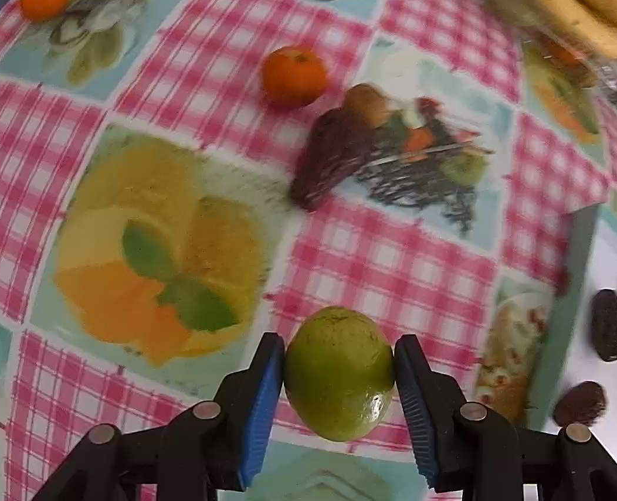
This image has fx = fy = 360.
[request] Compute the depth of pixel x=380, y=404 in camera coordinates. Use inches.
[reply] around 4 inches
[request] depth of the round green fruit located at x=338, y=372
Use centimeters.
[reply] around 11 centimeters
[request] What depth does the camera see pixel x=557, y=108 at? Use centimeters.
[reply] around 24 centimeters
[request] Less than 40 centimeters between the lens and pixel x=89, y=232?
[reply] yes
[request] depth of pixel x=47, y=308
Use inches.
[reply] around 6 inches
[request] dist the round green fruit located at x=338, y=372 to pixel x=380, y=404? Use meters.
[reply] around 0.02 meters
